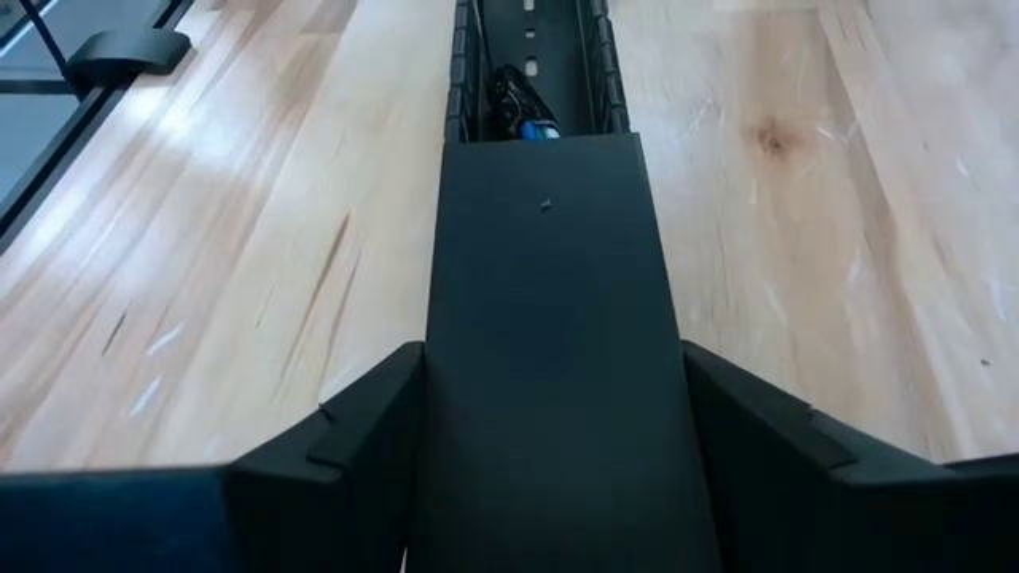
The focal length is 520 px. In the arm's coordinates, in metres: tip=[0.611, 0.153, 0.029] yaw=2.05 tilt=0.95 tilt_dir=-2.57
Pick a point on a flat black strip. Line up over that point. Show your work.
Flat black strip: pixel (542, 239)
Where the gripper would land: (555, 374)
Gap right in the image ≈ -0.001 m
Gap up in the image ≈ 0.028 m
Image right, in the arm's axes = (cos(yaw), sin(yaw)) = (cos(2.05), sin(2.05)) = (-0.461, 0.887)
Image up, in the arm's axes = (-sin(yaw), cos(yaw)) = (-0.887, -0.461)
Move = gap right · image right + gap up · image up = -0.001 · (-0.461, 0.887) + 0.028 · (-0.887, -0.461) = (-0.024, -0.014) m
Goal = tip + move = (0.611, 0.153) + (-0.024, -0.014) = (0.587, 0.139) m
Length of the move = √((-0.024)² + (-0.014)²) = 0.028 m
Lined up before moving (within 0.02 m)? 0.028 ≥ 0.02, so no
